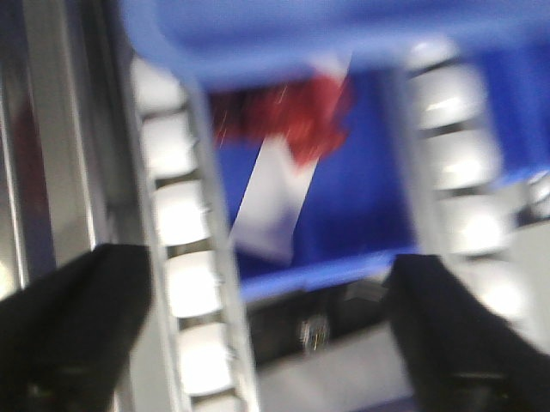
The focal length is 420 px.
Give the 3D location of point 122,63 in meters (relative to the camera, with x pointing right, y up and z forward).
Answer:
(-0.080, 0.070, 0.244)

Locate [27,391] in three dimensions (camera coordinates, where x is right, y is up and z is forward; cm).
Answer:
(-4.0, -3.4, 7.2)

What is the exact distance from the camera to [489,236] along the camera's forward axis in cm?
23.5

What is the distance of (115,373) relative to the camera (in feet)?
0.312

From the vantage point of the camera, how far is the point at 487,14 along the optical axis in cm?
19.2

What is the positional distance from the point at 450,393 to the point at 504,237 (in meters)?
0.187

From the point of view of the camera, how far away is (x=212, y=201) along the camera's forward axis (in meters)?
0.229

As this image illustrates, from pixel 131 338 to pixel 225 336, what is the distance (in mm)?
122

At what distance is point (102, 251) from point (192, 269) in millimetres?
116

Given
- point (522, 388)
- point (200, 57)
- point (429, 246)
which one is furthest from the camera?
point (429, 246)

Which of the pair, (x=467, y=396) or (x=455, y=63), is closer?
(x=467, y=396)

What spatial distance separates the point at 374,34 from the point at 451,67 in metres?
0.087

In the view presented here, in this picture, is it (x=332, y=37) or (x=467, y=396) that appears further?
(x=332, y=37)

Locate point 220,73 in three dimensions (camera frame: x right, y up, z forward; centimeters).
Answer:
(-1.9, 5.0, 18.8)

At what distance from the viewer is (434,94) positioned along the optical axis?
0.249 m

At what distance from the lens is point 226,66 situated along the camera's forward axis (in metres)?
0.186

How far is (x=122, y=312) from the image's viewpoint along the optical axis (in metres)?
0.097

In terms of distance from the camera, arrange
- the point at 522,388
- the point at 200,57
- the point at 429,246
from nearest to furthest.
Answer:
the point at 522,388
the point at 200,57
the point at 429,246

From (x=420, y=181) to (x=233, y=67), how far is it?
132mm

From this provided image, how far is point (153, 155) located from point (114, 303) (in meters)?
0.145

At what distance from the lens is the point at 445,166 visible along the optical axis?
24.4 cm

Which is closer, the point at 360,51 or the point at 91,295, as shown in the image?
the point at 91,295

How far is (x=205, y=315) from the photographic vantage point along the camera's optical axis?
0.732 ft
